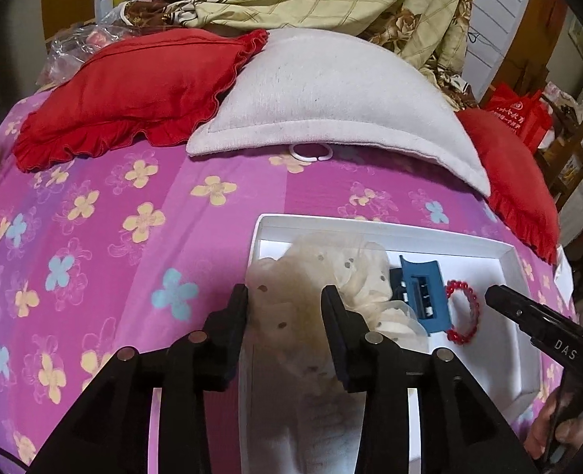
The estimated depth of the cream dotted scrunchie seen at 326,273 from the camera is 14 cm.
The estimated depth of the white tray seen at 381,231 from the camera is 20 cm.
The estimated depth of the surface at 365,303 from the camera is 14 cm.
The estimated depth of the white pillow seen at 326,91 from the camera is 22 cm.
